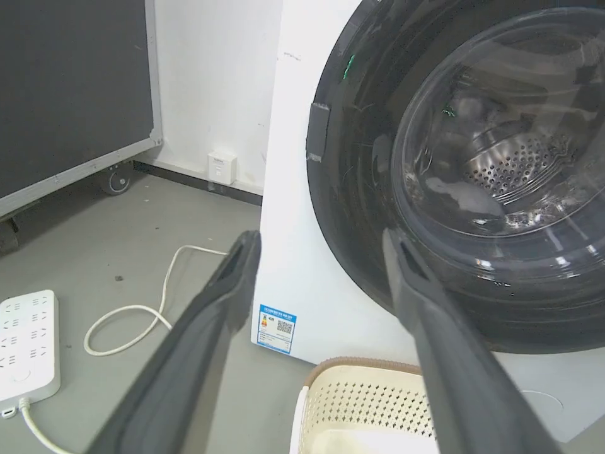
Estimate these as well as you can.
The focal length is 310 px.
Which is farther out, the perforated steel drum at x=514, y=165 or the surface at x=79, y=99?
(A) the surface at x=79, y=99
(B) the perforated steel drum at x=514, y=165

A

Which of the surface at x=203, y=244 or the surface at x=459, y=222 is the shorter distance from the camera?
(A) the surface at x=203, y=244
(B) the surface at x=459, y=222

B

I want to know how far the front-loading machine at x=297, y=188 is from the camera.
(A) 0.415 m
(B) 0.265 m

A

